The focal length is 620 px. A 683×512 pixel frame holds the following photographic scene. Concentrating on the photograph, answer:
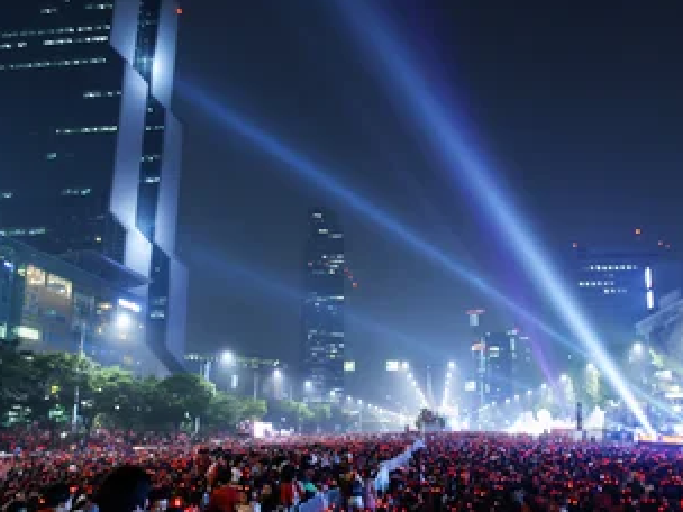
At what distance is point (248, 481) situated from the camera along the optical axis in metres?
14.3

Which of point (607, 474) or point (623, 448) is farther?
point (623, 448)

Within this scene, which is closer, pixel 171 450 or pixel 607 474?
pixel 607 474

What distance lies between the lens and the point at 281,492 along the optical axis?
36.5 ft

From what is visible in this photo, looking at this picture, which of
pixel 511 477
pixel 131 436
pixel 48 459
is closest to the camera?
pixel 511 477

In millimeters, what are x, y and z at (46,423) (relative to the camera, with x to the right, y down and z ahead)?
(-26902, 15605, 59350)

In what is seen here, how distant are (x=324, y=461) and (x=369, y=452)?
673cm

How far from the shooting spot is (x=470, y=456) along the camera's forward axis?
2608 cm

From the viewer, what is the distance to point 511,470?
19112 mm

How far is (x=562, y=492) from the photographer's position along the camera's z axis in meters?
13.8

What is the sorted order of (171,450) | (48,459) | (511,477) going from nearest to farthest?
(511,477)
(48,459)
(171,450)

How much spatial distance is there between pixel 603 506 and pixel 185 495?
8.21m

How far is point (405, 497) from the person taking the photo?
12968 millimetres

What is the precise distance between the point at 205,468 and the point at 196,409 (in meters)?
59.8

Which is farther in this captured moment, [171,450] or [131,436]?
[131,436]

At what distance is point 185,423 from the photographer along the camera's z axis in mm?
76110

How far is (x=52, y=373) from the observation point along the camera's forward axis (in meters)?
59.6

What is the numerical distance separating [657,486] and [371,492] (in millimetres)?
7635

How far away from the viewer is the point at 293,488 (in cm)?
1186

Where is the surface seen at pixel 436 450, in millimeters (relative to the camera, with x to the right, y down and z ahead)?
(5520, 11133, 34594)

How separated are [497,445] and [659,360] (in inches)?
1928

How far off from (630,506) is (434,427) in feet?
223

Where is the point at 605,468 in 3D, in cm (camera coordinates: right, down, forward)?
(851, 684, 1897)
